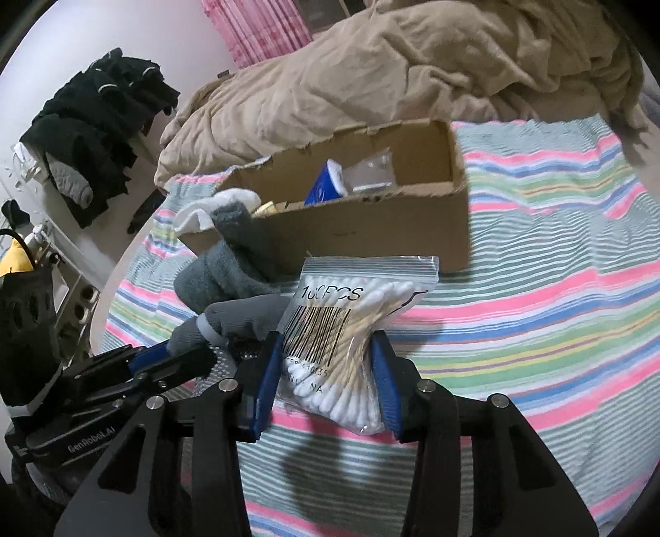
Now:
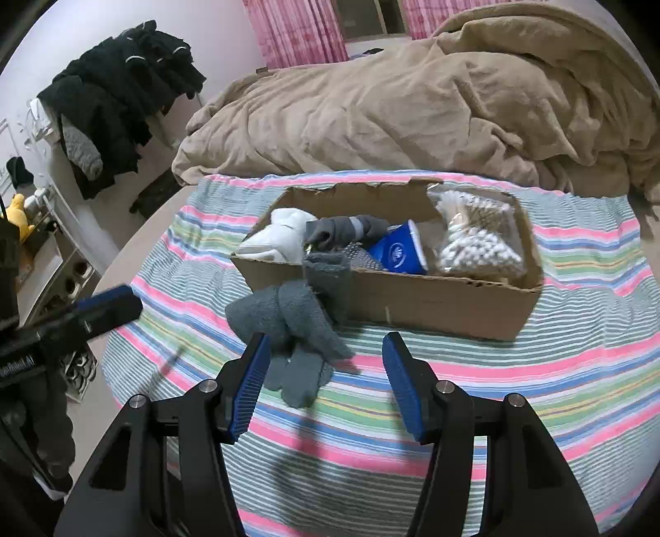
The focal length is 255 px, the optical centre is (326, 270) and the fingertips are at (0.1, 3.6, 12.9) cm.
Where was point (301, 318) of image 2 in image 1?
[223, 273]
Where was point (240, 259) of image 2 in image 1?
[181, 234]
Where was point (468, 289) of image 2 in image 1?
[371, 208]
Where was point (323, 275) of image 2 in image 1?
[225, 225]
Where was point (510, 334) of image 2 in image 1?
[458, 263]
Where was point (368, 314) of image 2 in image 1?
[296, 264]
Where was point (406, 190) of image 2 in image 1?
[334, 142]
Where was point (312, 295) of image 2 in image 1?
[227, 248]
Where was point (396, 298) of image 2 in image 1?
[309, 237]
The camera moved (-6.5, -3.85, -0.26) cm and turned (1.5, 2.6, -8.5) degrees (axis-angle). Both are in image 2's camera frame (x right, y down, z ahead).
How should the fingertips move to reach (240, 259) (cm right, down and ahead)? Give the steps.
Match in image 1: (181, 234)
Lens distortion: too large to triangulate
Depth ≈ 21.2 cm
Right of the camera ≈ -7.5 cm
Down from the camera ≈ -1.0 cm
From the fingertips = (right, down, depth) − fingertips = (-7.5, -1.0, 21.2) − (0.1, 3.6, 12.9) = (-7.6, -4.6, 8.3) cm
Between the fingers? no
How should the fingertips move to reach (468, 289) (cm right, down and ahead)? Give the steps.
Match in image 1: (371, 208)
Lens distortion: too large to triangulate
Depth ≈ 13.9 cm
Right of the camera ≈ 8.7 cm
Down from the camera ≈ 1.1 cm
From the fingertips = (right, down, depth) − fingertips = (8.7, 1.1, 13.9) − (0.1, 3.6, 12.9) = (8.6, -2.5, 1.0) cm
Between the fingers? no
